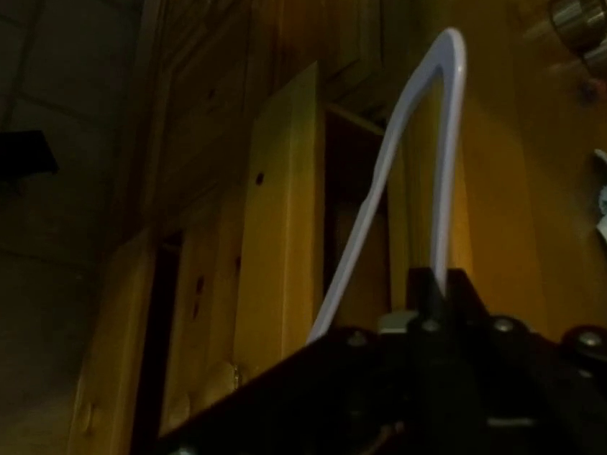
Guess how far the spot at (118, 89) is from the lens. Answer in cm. 116.5 cm from the camera.
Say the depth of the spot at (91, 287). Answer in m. The depth is 1.036 m.
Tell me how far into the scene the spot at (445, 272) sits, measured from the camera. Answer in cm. Close to 15.7 cm.
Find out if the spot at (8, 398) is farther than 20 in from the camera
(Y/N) Y
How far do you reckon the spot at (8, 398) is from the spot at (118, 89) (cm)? Estimated: 63.9 cm.
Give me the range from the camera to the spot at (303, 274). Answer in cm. It's about 37.7 cm away.
